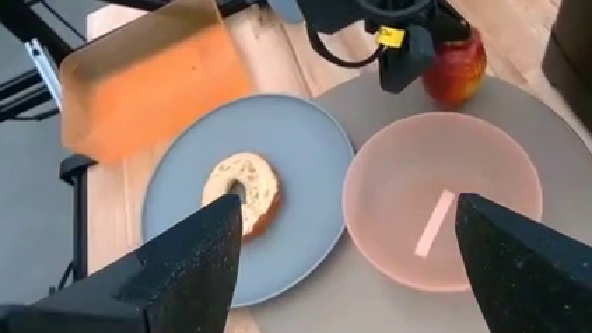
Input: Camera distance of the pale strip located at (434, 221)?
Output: 45.8 cm
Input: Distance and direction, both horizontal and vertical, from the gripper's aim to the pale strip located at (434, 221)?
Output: right: 11.0 cm, then down: 18.8 cm
